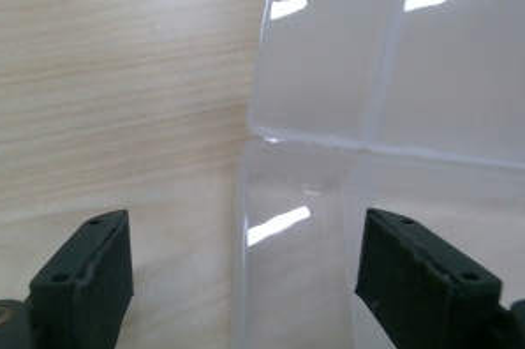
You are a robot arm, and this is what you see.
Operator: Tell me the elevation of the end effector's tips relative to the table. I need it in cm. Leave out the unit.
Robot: 1.8
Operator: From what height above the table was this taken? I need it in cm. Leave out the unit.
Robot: 12.4
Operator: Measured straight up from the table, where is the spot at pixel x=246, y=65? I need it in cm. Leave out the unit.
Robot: 0.0
